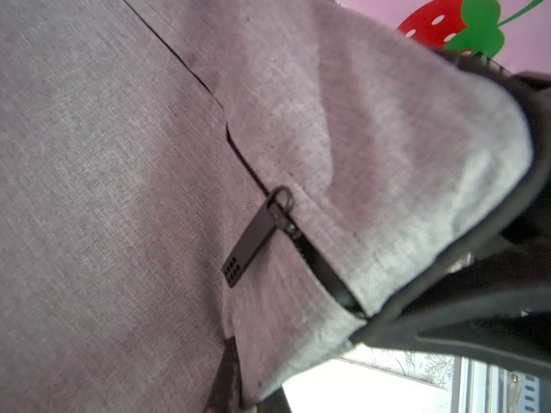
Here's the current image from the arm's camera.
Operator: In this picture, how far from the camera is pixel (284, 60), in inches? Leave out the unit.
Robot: 3.0
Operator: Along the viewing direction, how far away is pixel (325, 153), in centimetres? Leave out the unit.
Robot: 6.7
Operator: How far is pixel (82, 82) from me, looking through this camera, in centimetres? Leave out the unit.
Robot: 9.0
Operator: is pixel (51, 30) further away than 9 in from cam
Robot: no
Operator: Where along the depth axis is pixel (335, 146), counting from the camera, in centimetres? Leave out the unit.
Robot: 6.6
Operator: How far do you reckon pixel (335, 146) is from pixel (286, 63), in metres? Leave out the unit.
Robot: 0.032
